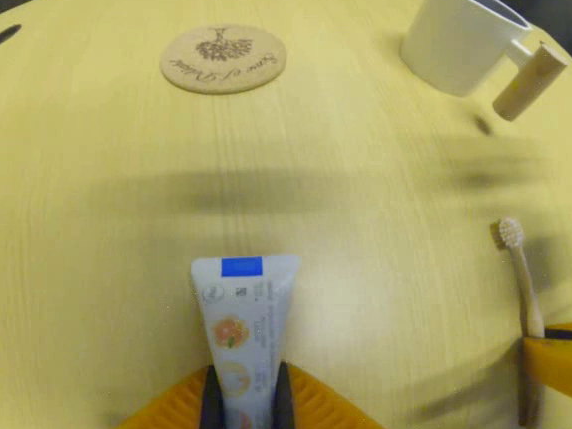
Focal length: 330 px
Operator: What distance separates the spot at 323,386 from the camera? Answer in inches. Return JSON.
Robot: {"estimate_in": 4.5}
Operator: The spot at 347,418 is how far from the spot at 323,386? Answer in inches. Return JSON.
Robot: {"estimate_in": 1.0}
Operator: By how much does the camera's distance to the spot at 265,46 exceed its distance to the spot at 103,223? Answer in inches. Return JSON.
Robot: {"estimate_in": 2.5}
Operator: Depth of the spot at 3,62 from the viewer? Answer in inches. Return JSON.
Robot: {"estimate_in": 8.0}
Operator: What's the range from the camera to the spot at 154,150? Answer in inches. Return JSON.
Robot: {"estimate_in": 6.8}
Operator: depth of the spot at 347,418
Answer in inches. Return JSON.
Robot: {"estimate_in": 3.5}
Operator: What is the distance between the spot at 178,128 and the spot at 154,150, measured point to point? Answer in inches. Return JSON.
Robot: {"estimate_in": 0.9}
